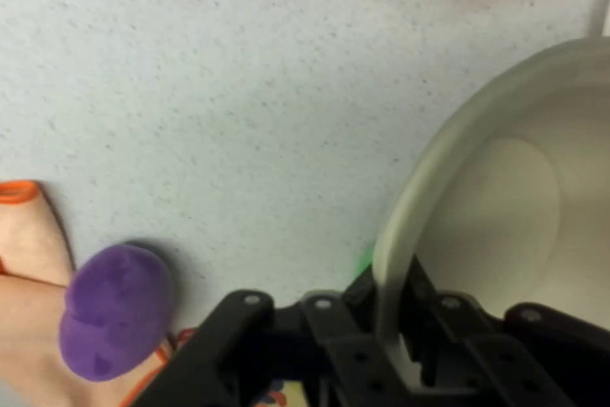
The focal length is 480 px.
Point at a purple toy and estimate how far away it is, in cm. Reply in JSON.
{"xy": [116, 311], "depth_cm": 29.7}
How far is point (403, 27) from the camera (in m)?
0.277
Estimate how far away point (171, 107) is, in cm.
29.1
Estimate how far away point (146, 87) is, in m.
0.284
